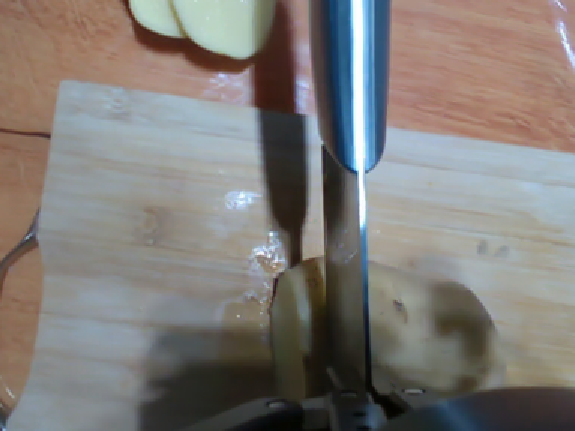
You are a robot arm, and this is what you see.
If I'm looking through this camera, how far away is the point at (173, 65) in meters?

approximately 0.342 meters

Distance between the point at (173, 65) and the point at (57, 394) please
(in meters)

approximately 0.170 meters

Need depth of the point at (77, 292) from the camera. (in meters)

approximately 0.315 meters

Report the point-to-point distance between the point at (508, 328) and the point at (77, 292). (in meters)

approximately 0.207 meters

If I'm looking through this camera, how far away is the point at (508, 328) in meters?

approximately 0.334 meters

Less than 0.15 meters from the camera: is that where the point at (538, 201) is? Reply YES or NO.

NO

Need depth of the point at (539, 59) from the camera. (in meters)

approximately 0.359 meters

